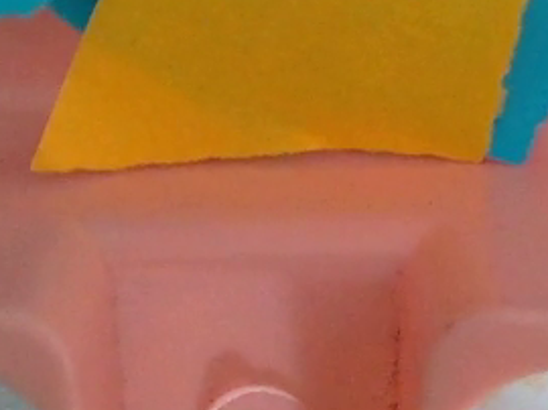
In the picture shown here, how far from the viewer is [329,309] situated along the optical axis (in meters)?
0.061

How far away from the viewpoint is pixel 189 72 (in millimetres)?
66

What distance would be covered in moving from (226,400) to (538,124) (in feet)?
0.114

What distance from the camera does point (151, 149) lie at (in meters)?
0.067

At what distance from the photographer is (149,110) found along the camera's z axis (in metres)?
0.067

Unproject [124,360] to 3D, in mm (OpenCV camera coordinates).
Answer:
(-12, 12, 63)

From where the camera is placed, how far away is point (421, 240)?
6.1 cm

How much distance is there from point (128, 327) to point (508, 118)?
3.6 centimetres

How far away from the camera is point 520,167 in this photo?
6.8 centimetres

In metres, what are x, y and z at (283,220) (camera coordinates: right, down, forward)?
(0.001, 0.001, 0.061)

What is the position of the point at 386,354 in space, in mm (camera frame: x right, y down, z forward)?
(9, 12, 62)

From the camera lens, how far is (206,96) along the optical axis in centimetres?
6.7

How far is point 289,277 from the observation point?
6.1cm

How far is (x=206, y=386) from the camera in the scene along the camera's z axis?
0.064 m
